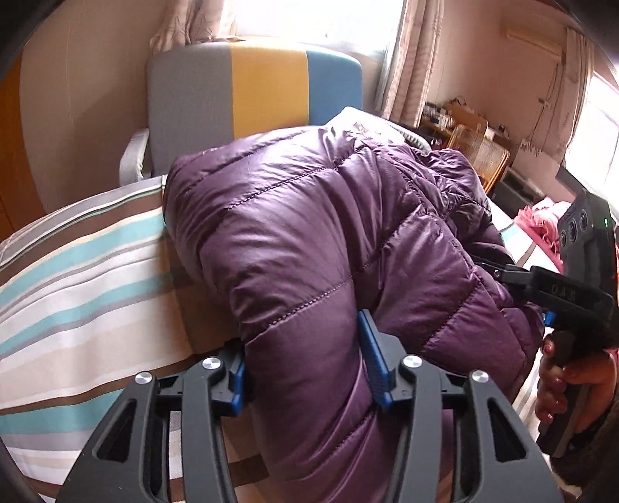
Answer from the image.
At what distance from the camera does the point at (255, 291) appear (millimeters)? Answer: 90 mm
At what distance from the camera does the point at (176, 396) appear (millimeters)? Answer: 63 mm
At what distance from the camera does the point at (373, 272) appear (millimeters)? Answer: 131 mm
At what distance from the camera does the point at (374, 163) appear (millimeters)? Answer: 153 mm
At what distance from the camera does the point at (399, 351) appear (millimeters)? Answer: 85 mm
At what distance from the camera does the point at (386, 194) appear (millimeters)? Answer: 147 mm
